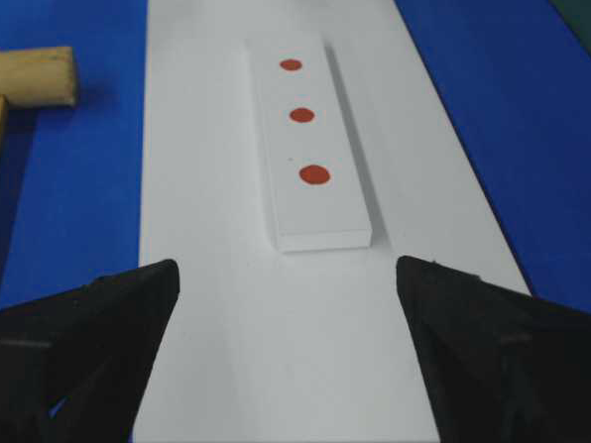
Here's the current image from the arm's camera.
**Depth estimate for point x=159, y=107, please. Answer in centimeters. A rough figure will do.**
Looks like 45 centimeters.

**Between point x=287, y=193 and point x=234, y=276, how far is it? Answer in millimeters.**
Roughly 56 millimeters in a straight line.

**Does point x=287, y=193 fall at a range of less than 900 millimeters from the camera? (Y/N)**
Y

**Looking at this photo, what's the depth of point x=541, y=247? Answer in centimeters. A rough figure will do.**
It's about 38 centimeters away.

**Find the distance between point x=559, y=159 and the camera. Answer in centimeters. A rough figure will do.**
About 42 centimeters.

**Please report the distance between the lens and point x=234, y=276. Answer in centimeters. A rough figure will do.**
Around 36 centimeters.

